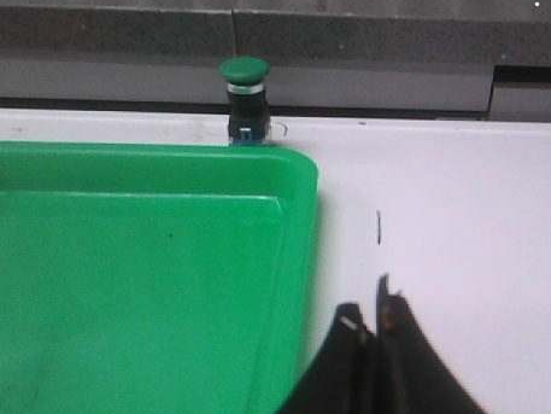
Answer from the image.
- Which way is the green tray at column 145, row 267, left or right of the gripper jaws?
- left
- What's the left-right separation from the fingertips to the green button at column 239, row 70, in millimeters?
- 97 millimeters left
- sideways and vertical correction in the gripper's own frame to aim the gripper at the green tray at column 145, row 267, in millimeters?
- 135 millimeters left, 101 millimeters down
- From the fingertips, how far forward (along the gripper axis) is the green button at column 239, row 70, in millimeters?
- 342 millimeters
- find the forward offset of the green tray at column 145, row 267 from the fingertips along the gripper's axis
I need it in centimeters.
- 22 centimeters
